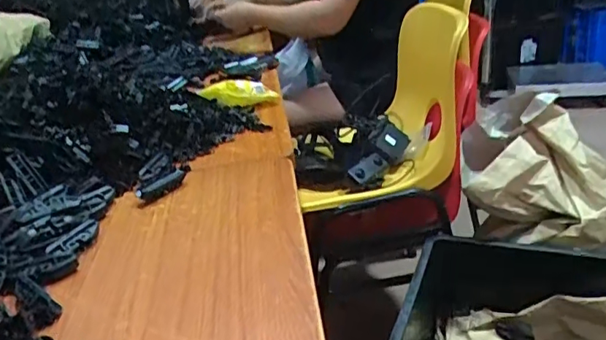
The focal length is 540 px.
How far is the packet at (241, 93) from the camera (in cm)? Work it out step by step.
Opposite edges: (194, 93), (277, 93)
Real size ≈ 15.3 cm
Apparent size = 277 − 194 = 83 px
Depth = focal length × real size / apparent size = 540 × 15.3 / 83 = 99.5 cm
